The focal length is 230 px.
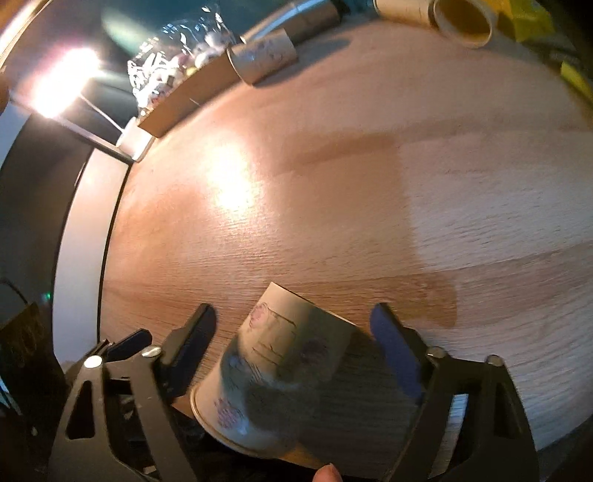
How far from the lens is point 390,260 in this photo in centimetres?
12.7

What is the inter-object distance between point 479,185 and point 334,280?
11.6cm

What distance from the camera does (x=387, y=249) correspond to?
0.130 metres

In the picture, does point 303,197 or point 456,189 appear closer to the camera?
point 456,189

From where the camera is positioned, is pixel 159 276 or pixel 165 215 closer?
pixel 159 276

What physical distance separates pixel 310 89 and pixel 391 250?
188mm

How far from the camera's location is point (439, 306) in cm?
10.6

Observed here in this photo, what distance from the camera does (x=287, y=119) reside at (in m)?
0.203

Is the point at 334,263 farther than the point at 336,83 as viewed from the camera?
No

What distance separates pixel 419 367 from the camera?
2.42 inches

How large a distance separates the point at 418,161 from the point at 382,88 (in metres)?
0.087

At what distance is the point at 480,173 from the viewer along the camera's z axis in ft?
0.347

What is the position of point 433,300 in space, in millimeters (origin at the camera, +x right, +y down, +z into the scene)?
(78, 32, 108)

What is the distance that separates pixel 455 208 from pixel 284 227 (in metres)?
0.121

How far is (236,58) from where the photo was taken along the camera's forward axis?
209 mm

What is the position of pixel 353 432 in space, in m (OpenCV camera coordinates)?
(0.038, 0.121, 0.104)

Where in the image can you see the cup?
(274,366)

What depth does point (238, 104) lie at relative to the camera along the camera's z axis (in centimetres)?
26.2
